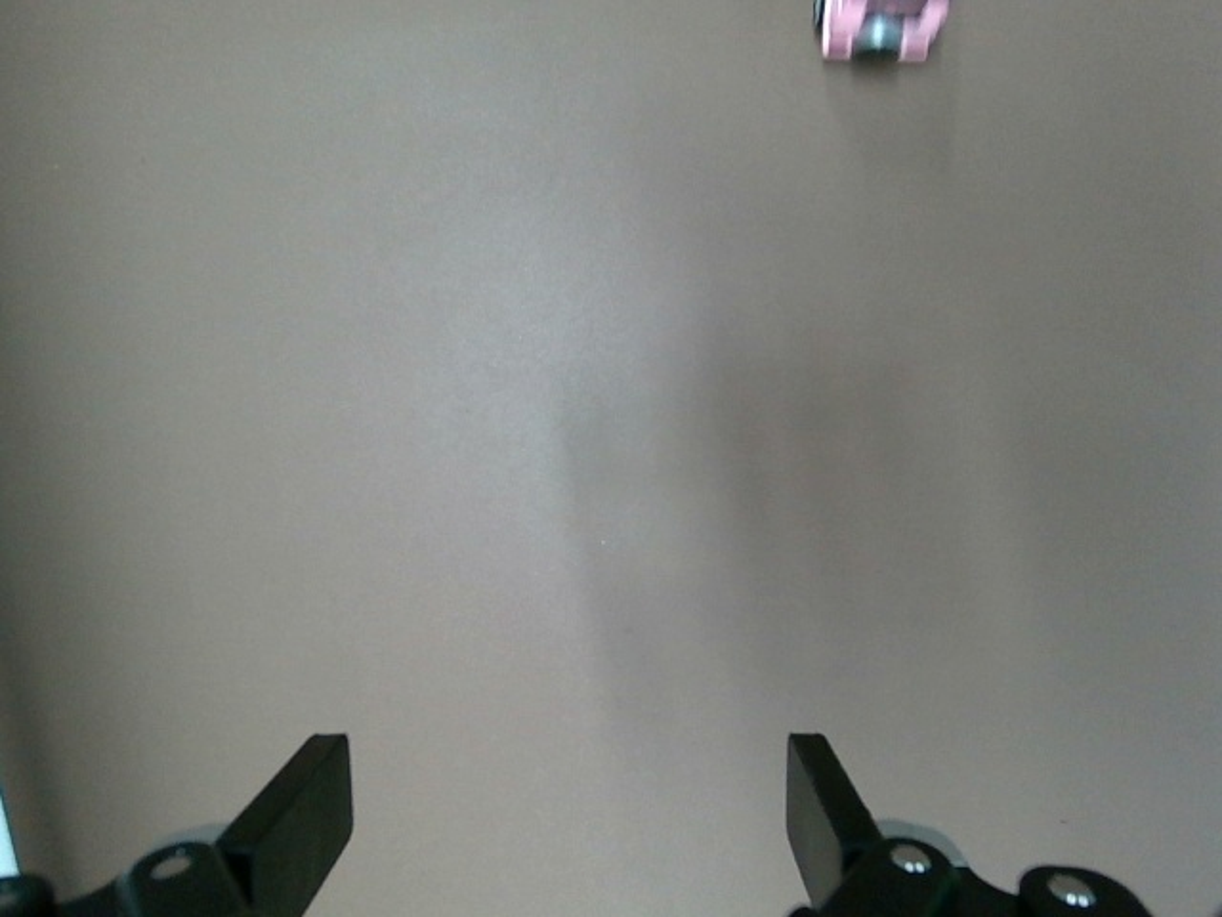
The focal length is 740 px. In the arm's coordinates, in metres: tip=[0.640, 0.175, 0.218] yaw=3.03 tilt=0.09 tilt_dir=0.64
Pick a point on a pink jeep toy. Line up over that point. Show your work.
Pink jeep toy: at (884, 29)
Where the gripper would land: (624, 524)
Gap right in the image ≈ 0.128 m
Gap up in the image ≈ 0.238 m
Image right, in the arm's axes = (cos(yaw), sin(yaw)) = (cos(3.03), sin(3.03)) = (-0.994, 0.111)
Image up, in the arm's axes = (-sin(yaw), cos(yaw)) = (-0.111, -0.994)
Move = gap right · image right + gap up · image up = 0.128 · (-0.994, 0.111) + 0.238 · (-0.111, -0.994) = (-0.154, -0.222) m
Goal = tip + move = (0.640, 0.175) + (-0.154, -0.222) = (0.486, -0.047) m
Distance to move = √((-0.154)² + (-0.222)²) = 0.270 m
Already lined up (within 0.02 m)? 0.270 ≥ 0.02, so no
